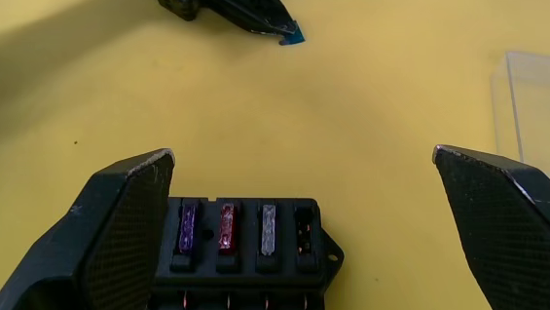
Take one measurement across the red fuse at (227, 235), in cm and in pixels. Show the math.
True size ≈ 2.0 cm
Edges: (227, 204), (227, 253)
Apparent size = 253 − 204 = 49 px
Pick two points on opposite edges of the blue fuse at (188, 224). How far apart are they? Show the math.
True size ≈ 2.0 cm
Edges: (184, 253), (191, 204)
Apparent size = √((191 − 184)² + (253 − 204)²) = 49 px
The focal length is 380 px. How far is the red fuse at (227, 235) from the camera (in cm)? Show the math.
Depth = focal length × true size / apparent size = 380 × 2.0 / 49 = 15.5 cm
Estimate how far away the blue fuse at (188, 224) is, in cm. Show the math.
Depth = focal length × true size / apparent size = 380 × 2.0 / 49 = 15.5 cm
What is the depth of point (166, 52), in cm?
26.4
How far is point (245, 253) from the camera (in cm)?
15.0
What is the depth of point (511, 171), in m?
0.074
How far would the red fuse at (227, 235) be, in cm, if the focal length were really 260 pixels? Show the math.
Depth = focal length × true size / apparent size = 260 × 2.0 / 49 = 10.6 cm
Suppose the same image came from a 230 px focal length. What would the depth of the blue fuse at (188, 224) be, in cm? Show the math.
Depth = focal length × true size / apparent size = 230 × 2.0 / 49 = 9.4 cm
